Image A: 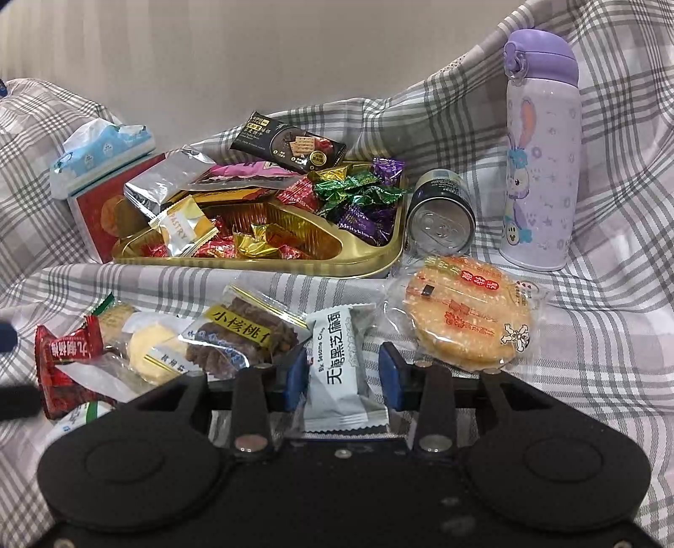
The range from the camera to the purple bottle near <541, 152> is 18.2 cm.
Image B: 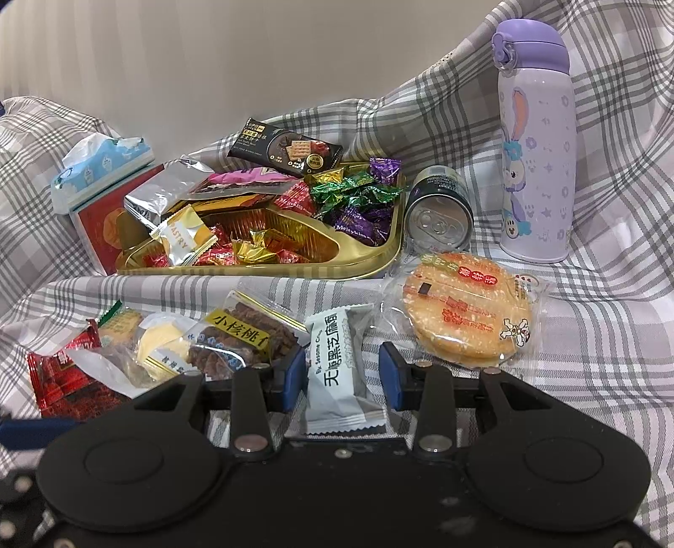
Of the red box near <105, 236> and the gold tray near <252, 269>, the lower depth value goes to the gold tray.
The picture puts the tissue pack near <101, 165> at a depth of 28.7 cm.
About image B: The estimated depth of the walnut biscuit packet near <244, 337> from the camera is 15.1 cm.
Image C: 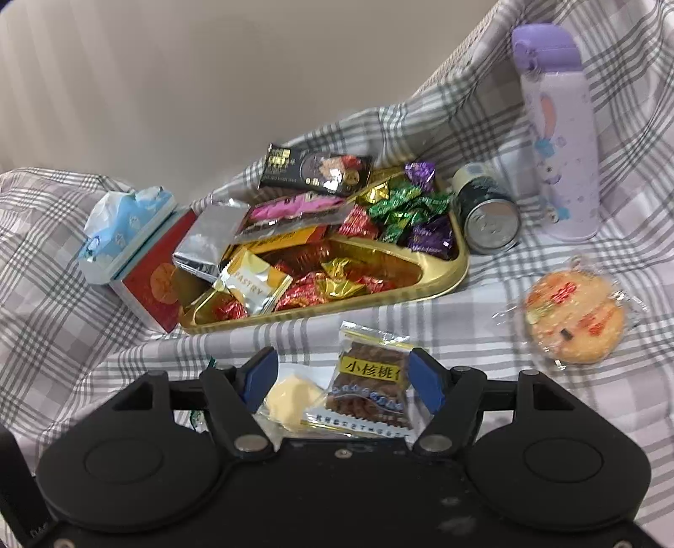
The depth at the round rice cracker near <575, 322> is 15.6 cm.
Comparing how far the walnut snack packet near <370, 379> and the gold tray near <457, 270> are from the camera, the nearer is the walnut snack packet.
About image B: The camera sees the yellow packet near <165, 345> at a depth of 15.0 cm.
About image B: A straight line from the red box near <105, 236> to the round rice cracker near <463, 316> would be 38.9 cm long.
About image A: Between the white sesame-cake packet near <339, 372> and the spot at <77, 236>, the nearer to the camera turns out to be the white sesame-cake packet near <339, 372>.
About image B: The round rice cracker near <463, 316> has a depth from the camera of 15.2 cm.
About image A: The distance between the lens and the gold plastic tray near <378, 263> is 20.7 cm.
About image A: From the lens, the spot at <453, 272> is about 17.8 cm away.
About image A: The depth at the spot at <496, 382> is 8.0 cm.
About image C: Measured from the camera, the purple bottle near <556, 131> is 18.8 cm away.
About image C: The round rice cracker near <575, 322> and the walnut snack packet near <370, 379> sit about 13.3 cm from each other.
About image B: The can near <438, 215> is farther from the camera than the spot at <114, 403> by 8.8 cm.
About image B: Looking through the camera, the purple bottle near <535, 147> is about 18.1 cm away.
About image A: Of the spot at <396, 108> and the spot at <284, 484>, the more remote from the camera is the spot at <396, 108>.
